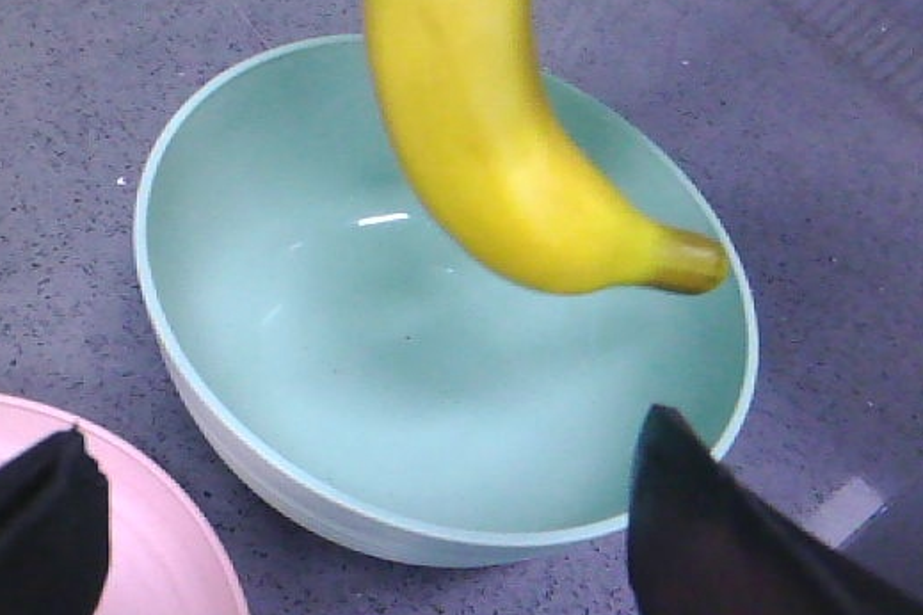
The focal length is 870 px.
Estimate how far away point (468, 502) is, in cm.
29.2
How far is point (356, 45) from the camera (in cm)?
31.4
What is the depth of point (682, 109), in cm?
50.1
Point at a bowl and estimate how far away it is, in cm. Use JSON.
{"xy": [438, 413], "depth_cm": 32.1}
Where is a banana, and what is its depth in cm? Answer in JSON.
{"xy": [489, 160], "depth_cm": 16.6}
